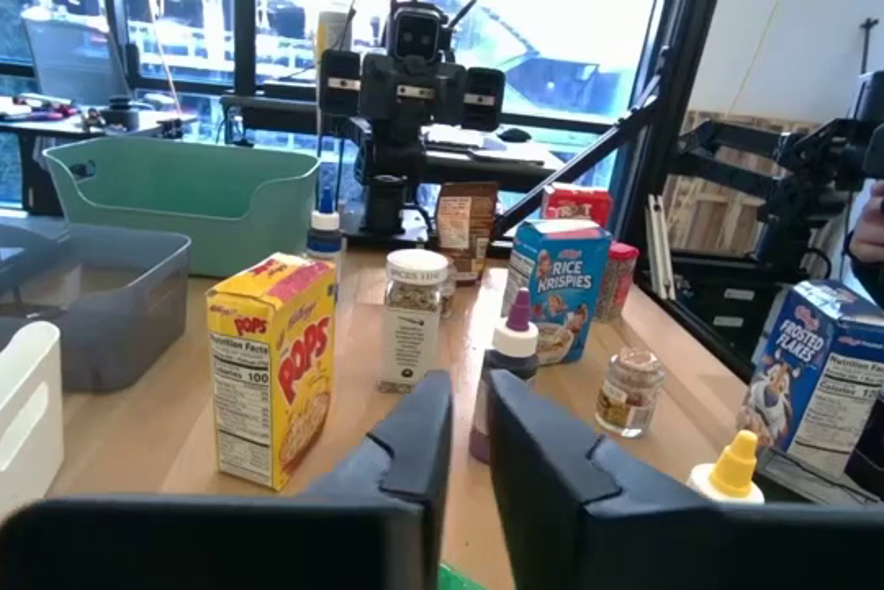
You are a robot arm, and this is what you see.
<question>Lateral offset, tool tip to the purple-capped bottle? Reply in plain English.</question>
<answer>Looks like 4.8 cm right.</answer>
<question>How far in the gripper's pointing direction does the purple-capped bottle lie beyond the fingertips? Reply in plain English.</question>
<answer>It's 20.0 cm.</answer>
